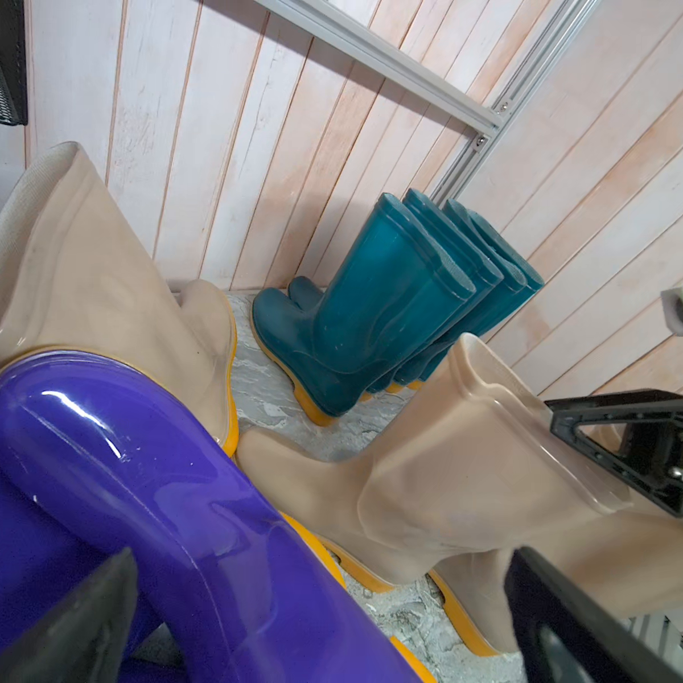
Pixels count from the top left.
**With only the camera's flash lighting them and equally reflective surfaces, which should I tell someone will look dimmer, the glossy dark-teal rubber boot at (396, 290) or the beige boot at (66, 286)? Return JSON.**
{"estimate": "the glossy dark-teal rubber boot"}

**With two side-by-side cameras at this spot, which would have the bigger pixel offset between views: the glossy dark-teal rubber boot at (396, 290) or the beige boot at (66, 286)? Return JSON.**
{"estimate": "the beige boot"}

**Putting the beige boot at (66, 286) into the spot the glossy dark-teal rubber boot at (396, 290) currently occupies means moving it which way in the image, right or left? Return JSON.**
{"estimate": "right"}

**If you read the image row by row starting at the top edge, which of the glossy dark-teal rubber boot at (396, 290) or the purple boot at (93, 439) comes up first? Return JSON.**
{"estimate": "the glossy dark-teal rubber boot"}

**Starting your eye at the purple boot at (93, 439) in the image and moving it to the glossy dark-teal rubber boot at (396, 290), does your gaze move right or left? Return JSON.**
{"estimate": "right"}

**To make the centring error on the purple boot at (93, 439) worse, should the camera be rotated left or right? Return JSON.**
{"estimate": "right"}

